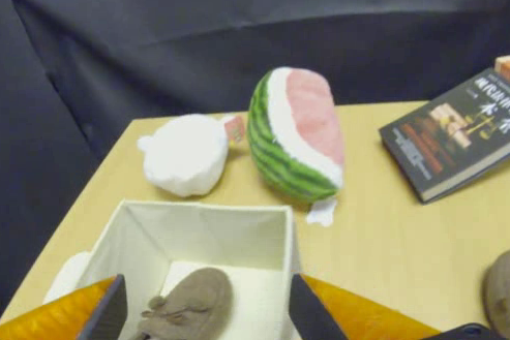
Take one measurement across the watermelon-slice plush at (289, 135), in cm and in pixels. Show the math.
Actual size ≈ 13.7 cm
Endpoints: (250, 142), (339, 127)
Size in the image = √((339 - 250)² + (142 - 127)²) = 90 px
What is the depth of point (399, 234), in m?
0.398
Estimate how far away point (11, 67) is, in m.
0.793
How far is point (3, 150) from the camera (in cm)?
79.6
